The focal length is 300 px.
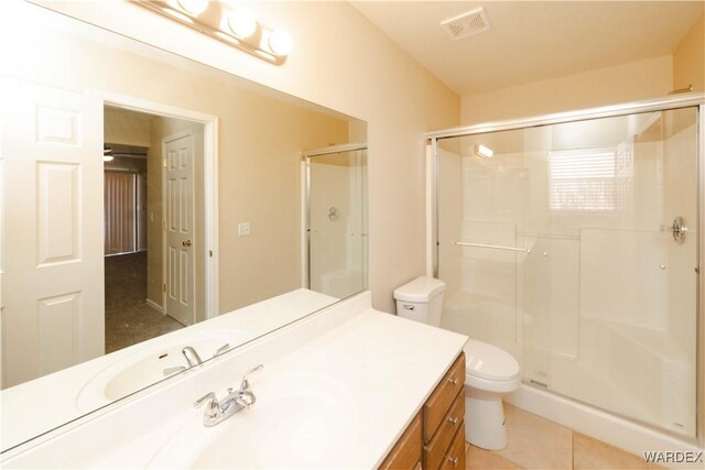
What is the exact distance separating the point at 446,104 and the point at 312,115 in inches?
68.3

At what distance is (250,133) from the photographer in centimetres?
111

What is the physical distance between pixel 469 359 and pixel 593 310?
1.19 metres

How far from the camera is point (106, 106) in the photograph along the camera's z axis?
0.73 meters

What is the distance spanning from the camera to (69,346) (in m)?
0.70

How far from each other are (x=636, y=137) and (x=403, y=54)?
1.63 meters

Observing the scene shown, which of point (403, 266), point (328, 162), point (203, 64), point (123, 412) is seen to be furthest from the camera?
point (403, 266)

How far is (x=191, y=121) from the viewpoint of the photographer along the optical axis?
36.3 inches

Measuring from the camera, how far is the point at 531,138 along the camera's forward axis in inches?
88.6

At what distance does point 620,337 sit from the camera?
6.66 feet

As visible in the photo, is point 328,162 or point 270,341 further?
point 328,162

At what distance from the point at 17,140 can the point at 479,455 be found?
223 centimetres

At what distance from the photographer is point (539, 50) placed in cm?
198

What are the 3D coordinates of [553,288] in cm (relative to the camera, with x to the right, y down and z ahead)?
(155, 42, 229)

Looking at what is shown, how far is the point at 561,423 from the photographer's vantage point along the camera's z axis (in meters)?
1.84

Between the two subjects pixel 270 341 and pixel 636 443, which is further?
pixel 636 443

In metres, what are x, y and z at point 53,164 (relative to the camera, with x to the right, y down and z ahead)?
(-0.66, -0.16, 0.66)

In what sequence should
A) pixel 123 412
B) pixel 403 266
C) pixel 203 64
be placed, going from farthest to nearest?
1. pixel 403 266
2. pixel 203 64
3. pixel 123 412

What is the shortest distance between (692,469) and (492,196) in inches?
74.9

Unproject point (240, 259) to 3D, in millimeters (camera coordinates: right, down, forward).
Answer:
(-412, 89, 1095)

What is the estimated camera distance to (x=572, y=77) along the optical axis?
2.37 metres

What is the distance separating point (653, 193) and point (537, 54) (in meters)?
1.19

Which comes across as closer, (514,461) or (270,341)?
(270,341)
